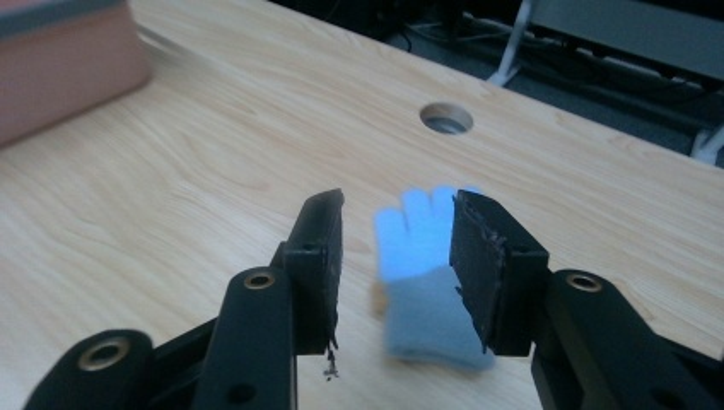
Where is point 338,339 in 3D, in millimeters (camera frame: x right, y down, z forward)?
(-12, 74, 203)

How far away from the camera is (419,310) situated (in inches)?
7.84

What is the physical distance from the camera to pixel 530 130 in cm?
33.8

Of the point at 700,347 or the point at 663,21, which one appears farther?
the point at 663,21

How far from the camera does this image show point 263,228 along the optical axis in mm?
249

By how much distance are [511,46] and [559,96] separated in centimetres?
30.3

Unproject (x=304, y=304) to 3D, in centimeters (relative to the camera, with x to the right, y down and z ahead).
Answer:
(-1.1, 2.0, 7.3)

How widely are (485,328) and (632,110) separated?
71.54 inches

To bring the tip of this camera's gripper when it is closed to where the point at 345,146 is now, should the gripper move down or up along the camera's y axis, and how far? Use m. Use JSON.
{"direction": "up", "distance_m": 0.055}

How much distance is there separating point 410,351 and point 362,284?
53 mm

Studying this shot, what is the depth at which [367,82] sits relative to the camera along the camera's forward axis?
1.235 feet

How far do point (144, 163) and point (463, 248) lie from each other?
0.903ft

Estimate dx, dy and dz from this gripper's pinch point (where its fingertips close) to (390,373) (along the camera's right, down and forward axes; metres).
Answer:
(0.006, 0.081, 0.080)

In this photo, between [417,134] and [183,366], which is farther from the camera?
[417,134]

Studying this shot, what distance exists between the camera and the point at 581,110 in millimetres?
1478

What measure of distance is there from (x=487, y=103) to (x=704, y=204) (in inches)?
7.48

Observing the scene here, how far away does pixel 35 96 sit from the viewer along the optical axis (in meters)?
0.283

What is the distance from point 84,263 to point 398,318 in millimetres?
192

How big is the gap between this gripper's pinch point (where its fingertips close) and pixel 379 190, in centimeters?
16.6

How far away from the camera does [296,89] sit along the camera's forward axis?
0.362 m

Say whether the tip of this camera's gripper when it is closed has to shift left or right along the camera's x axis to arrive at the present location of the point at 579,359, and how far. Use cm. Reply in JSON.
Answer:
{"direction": "right", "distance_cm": 2.4}

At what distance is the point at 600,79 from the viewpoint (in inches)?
63.61

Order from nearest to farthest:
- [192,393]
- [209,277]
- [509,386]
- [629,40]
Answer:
[192,393] < [509,386] < [209,277] < [629,40]

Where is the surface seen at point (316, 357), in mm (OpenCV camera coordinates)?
(-24, 81, 196)

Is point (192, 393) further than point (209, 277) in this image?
No

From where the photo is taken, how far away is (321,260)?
0.072m

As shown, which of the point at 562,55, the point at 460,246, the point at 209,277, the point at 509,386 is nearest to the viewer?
the point at 460,246
